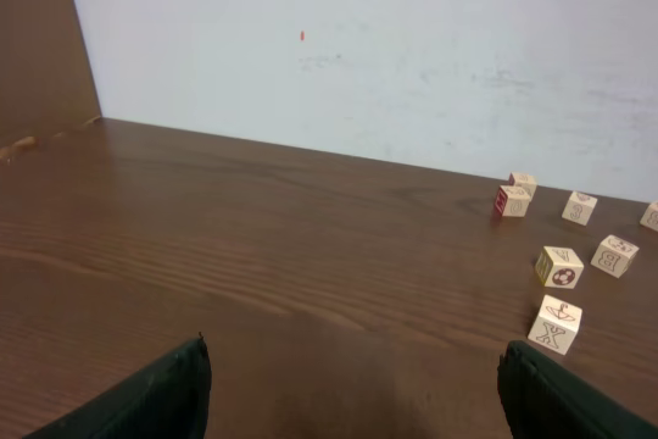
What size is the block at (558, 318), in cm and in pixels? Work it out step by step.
Real size ≈ 3.8 cm
Endpoints: (547, 346), (565, 303)
Size in the image = √((565 - 547)² + (346 - 303)²) = 47 px
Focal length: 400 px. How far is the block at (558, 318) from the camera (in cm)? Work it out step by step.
Depth = focal length · real size / size in the image = 400 · 3.8 / 47 = 32.3 cm
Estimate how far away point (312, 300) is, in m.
0.347
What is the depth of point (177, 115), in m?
0.643
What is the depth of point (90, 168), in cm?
51.7
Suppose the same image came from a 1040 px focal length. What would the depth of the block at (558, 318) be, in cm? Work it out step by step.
Depth = focal length · real size / size in the image = 1040 · 3.8 / 47 = 84.1 cm
